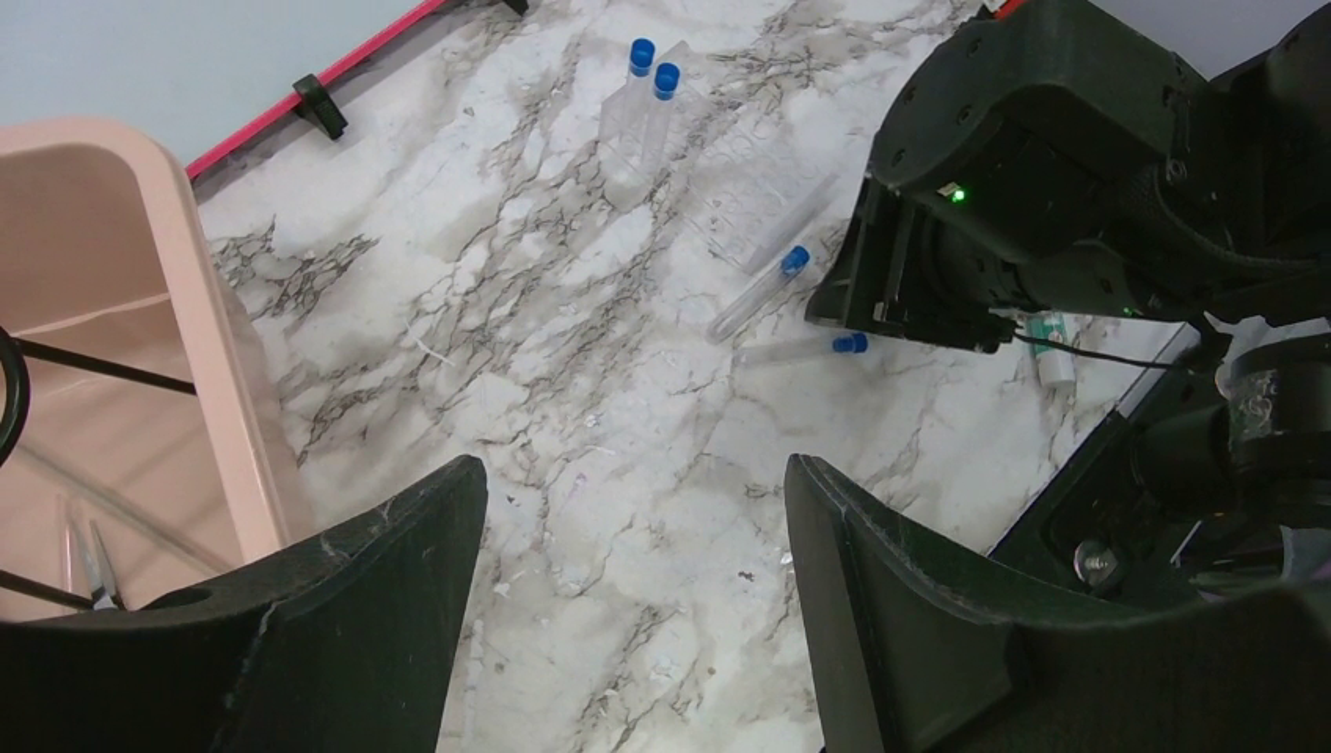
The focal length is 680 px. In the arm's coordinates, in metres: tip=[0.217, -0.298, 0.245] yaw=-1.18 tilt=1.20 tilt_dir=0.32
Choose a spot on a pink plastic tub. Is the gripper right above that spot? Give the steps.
Pink plastic tub: at (189, 314)
Going straight down, the gripper lands at: (576, 556)
Offset right in the image ≈ -0.139 m
Offset up in the image ≈ 0.064 m
Image right, in the arm's axes = (cos(yaw), sin(yaw)) = (cos(-1.18), sin(-1.18)) = (0.381, -0.925)
Image up, in the arm's axes = (-sin(yaw), cos(yaw)) = (0.925, 0.381)
Move = offset right × image right + offset up × image up = -0.139 × (0.381, -0.925) + 0.064 × (0.925, 0.381) = (0.006, 0.153) m
Goal = tip + move = (0.217, -0.298) + (0.006, 0.153) = (0.223, -0.145) m
Distance to move = √(0.006² + 0.153²) = 0.153 m
Lined up (within 0.02 m)? 0.153 ≥ 0.02, so no
